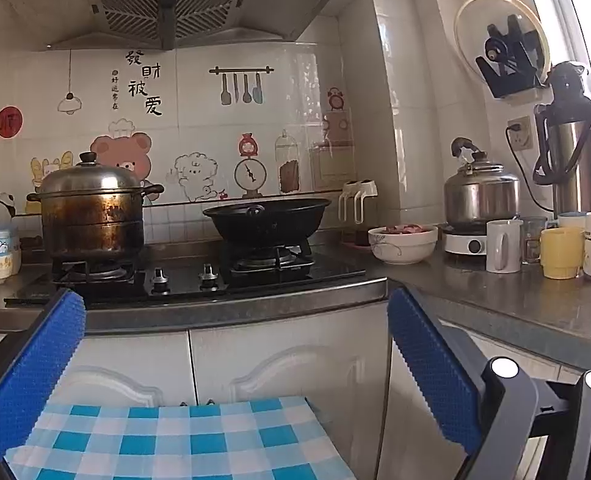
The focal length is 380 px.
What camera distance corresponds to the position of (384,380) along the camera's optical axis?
0.801 meters

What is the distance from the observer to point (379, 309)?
0.772 m

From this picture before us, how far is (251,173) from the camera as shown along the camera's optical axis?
118.9cm

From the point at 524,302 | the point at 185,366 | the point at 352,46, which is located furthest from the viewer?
the point at 352,46

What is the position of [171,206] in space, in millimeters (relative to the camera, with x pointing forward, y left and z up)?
(1120, 382, 99)

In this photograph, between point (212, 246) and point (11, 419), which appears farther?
point (212, 246)

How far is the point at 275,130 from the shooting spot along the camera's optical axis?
47.23 inches

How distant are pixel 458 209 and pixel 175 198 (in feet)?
2.675

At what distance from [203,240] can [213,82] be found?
1.694ft

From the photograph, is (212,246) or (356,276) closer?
(356,276)

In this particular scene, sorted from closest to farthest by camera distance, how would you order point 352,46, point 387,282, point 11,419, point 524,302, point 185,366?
point 11,419, point 524,302, point 185,366, point 387,282, point 352,46

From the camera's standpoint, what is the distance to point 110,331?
0.584m

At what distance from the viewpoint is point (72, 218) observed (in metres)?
0.702

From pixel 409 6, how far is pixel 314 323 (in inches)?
40.62

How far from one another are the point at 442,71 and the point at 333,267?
70.6cm

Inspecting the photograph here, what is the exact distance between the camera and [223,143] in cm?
115.0

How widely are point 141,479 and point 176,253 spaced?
769mm

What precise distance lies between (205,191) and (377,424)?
838 millimetres

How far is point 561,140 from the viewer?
24.66 inches

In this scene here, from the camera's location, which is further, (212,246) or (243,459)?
(212,246)

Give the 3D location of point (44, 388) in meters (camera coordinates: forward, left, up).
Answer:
(0.082, 0.067, -0.044)

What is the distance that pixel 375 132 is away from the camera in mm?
1146

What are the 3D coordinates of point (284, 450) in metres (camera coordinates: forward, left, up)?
(0.532, 0.006, -0.336)
